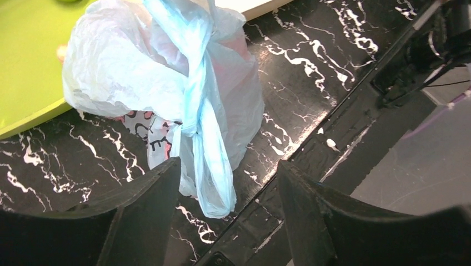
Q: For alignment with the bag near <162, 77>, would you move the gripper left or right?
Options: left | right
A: left
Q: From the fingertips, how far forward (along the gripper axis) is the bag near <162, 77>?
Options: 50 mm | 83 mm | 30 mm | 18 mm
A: 83 mm
